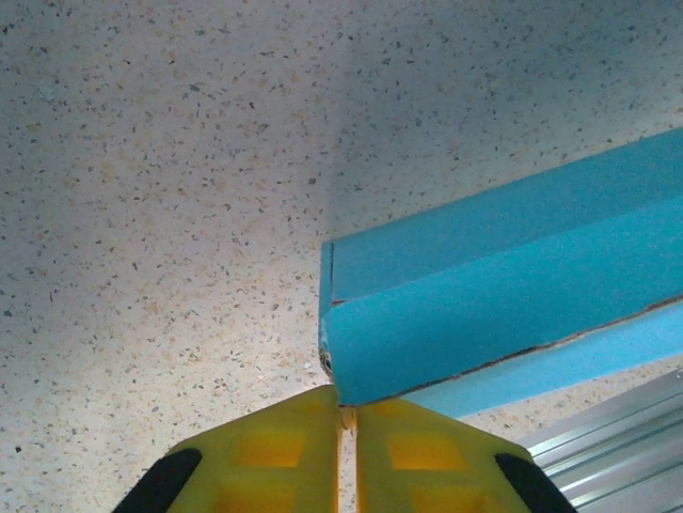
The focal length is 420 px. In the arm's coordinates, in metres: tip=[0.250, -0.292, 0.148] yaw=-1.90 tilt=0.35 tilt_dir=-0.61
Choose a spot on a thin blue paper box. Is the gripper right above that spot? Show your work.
Thin blue paper box: pixel (535, 285)
Going straight down, the gripper lands at: (324, 284)
Offset right in the image ~ 0.042 m
Offset up in the image ~ 0.027 m
Image right, in the arm's axes = (cos(yaw), sin(yaw)) = (cos(-1.90), sin(-1.90)) = (-0.323, -0.946)
Image up, in the arm's axes = (-sin(yaw), cos(yaw)) = (0.946, -0.323)
Move = offset right * image right + offset up * image up = 0.042 * (-0.323, -0.946) + 0.027 * (0.946, -0.323) = (0.012, -0.048) m
New position = tip + move = (0.250, -0.292) + (0.012, -0.048) = (0.262, -0.340) m
Distance to move = sqrt(0.012**2 + (-0.048)**2) = 0.049 m
Lined up (within 0.02 m)? 0.049 >= 0.02, so no
